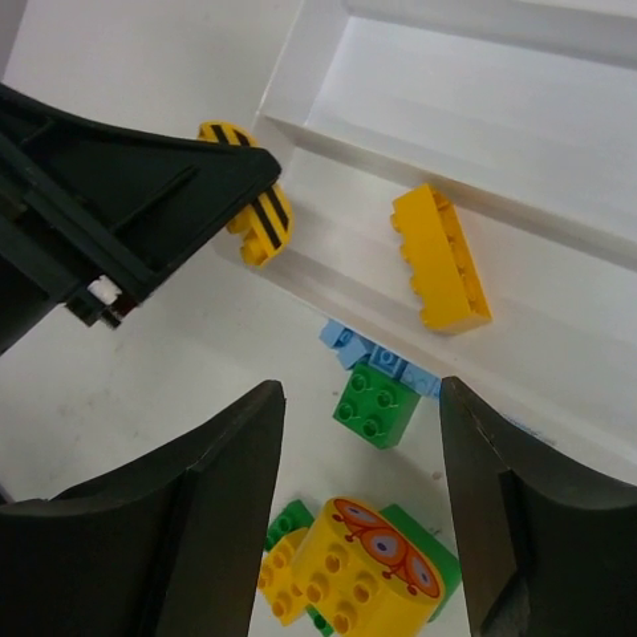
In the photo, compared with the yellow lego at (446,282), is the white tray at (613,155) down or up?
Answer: up
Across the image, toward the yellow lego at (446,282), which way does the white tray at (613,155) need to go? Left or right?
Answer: left
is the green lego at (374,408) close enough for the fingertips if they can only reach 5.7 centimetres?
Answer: No
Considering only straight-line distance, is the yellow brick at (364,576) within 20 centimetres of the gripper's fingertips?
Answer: Yes
